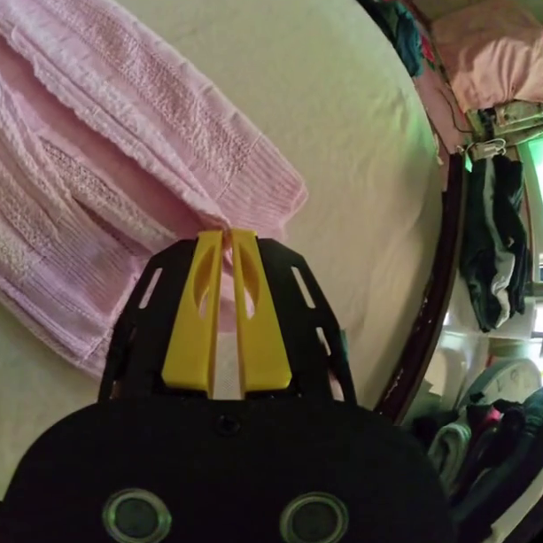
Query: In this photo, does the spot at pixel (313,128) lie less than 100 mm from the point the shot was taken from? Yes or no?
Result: no
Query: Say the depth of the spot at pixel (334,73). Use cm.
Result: 26.1 cm
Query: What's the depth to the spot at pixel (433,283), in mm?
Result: 370 mm
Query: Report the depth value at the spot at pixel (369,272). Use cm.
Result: 28.8 cm
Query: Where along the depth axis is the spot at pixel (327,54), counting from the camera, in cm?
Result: 25.7 cm
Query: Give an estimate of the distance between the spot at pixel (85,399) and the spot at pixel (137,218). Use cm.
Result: 13.9 cm
